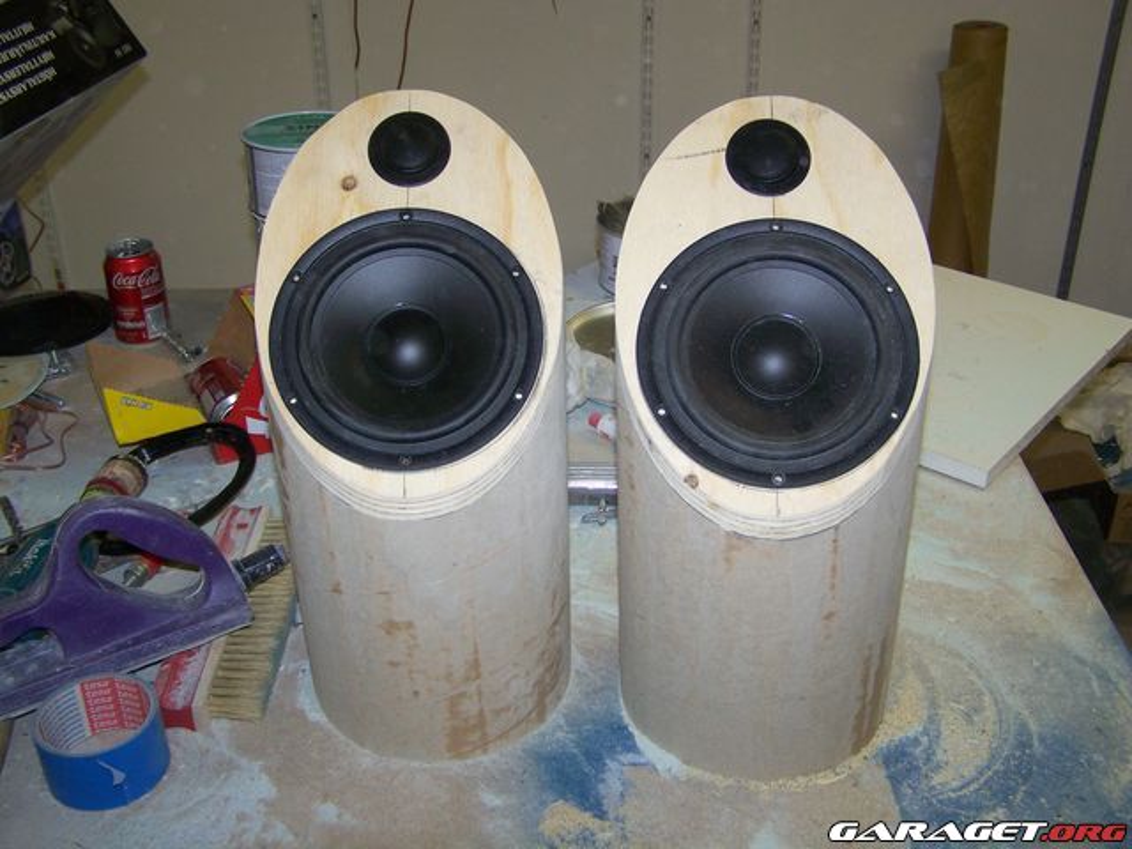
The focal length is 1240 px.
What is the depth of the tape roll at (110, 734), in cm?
88.0
